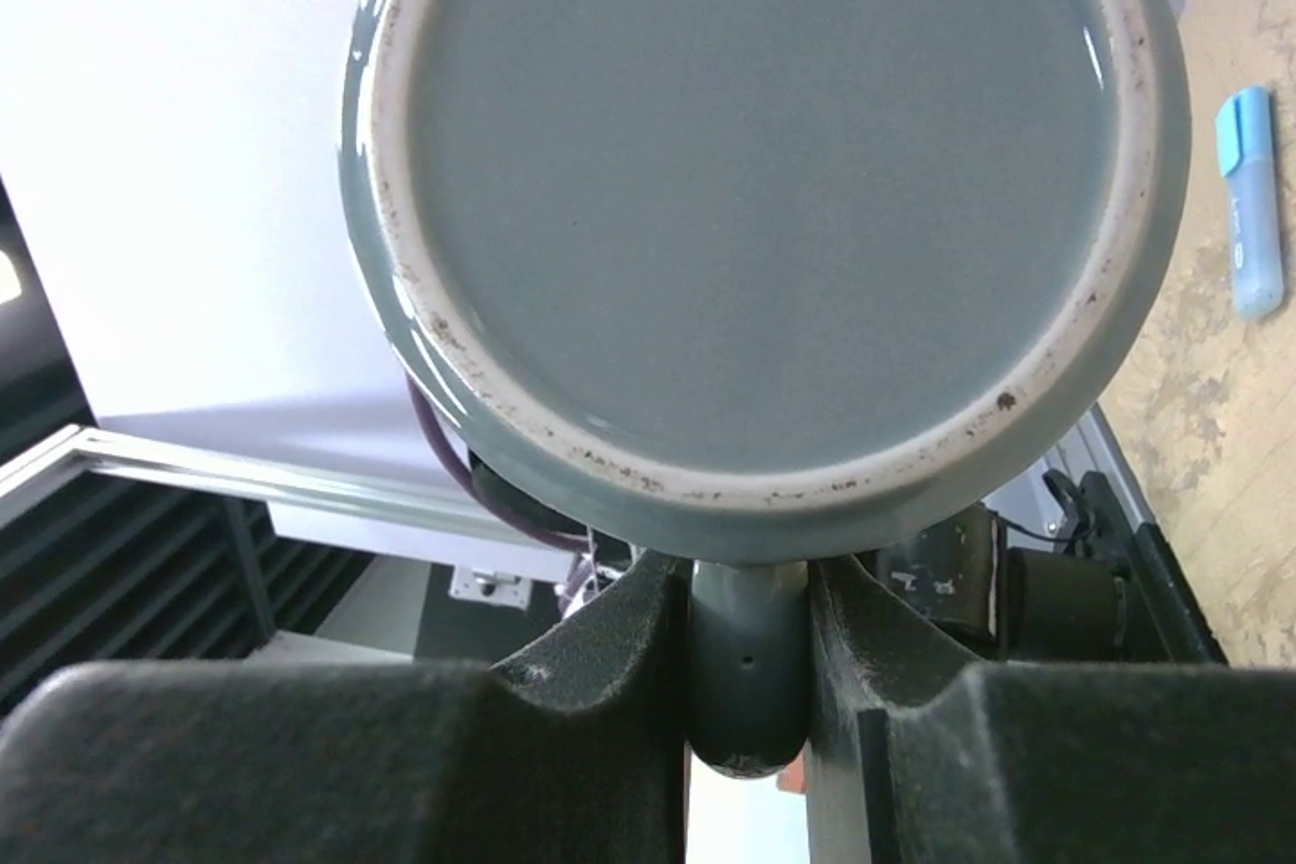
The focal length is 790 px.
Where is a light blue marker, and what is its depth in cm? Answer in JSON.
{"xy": [1244, 121], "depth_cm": 36.7}
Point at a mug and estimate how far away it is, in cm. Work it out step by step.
Location: (762, 233)
Edges: (366, 281), (1160, 281)
Size in the image = 1160 − 366 = 794 px
Real size ≈ 9.6 cm
Distance from the camera = focal length × real size ÷ size in the image = 790 × 9.6 ÷ 794 = 9.6 cm
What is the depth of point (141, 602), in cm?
249.0
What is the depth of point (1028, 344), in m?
0.093
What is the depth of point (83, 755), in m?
0.032
